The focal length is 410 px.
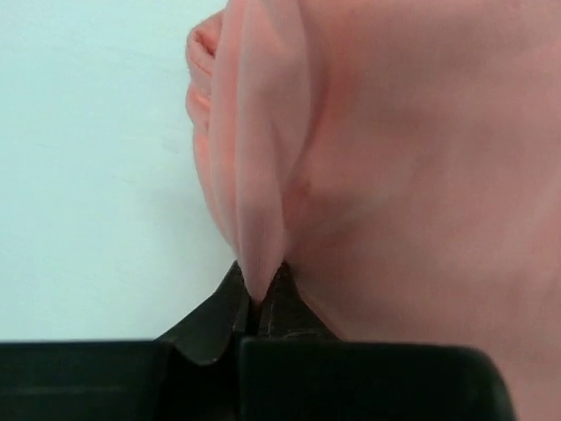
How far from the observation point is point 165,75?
172mm

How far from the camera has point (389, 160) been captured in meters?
0.151

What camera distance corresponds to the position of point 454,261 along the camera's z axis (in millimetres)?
153

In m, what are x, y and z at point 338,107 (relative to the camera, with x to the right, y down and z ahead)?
(0.021, -0.037, 0.152)

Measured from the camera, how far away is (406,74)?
0.143m

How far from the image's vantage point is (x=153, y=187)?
190 mm

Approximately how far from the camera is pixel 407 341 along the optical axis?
0.165 metres

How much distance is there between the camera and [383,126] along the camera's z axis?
0.149m

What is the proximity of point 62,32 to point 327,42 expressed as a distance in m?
0.118

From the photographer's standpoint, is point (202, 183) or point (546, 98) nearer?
point (546, 98)

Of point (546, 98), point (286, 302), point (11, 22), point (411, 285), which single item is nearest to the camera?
point (286, 302)

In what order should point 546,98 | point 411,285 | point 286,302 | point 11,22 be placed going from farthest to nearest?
1. point 11,22
2. point 411,285
3. point 546,98
4. point 286,302

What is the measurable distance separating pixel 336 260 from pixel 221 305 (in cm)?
7.2

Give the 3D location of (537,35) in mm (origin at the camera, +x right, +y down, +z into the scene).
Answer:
(81, -55, 131)

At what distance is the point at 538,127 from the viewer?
0.454 ft

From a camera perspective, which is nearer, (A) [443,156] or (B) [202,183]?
(A) [443,156]

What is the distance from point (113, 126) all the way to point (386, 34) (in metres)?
0.123

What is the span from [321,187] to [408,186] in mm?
32

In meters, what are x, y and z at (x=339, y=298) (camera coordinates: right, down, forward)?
(0.024, 0.035, 0.165)

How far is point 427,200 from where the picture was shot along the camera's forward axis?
15.1 centimetres

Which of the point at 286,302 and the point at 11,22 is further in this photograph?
the point at 11,22
